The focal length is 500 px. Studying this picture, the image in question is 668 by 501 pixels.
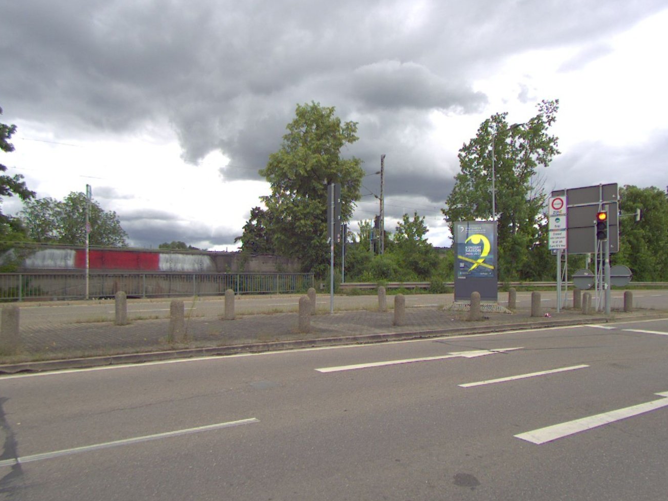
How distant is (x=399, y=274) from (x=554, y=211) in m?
15.3

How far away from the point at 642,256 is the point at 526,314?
47.3 m

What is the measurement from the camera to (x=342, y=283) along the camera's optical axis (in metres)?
27.2

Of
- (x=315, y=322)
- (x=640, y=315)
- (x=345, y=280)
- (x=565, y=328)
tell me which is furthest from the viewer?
(x=345, y=280)

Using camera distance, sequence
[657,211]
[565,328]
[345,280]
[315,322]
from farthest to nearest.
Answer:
[657,211], [345,280], [565,328], [315,322]

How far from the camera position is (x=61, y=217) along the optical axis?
158ft

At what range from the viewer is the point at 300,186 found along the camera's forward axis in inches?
1114

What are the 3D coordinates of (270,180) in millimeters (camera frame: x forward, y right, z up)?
(27772, -3563, 3730)

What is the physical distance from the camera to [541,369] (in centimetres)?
770

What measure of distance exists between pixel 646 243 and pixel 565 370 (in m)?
56.6

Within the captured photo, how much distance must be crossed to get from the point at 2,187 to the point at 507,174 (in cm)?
3404

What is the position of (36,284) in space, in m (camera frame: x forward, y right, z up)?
(24.51, -15.22, -1.64)

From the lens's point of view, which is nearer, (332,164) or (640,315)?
(640,315)

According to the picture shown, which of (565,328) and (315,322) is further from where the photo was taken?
(565,328)

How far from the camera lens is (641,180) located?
182ft

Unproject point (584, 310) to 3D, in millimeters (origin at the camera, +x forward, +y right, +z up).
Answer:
(16713, 7971, -1849)

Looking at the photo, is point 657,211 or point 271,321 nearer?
point 271,321

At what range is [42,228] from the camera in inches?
1777

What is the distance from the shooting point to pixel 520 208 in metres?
40.5

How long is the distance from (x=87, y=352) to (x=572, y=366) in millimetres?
7448

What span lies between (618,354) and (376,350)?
423 cm

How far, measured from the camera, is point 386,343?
31.8 ft

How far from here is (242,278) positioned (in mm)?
30618
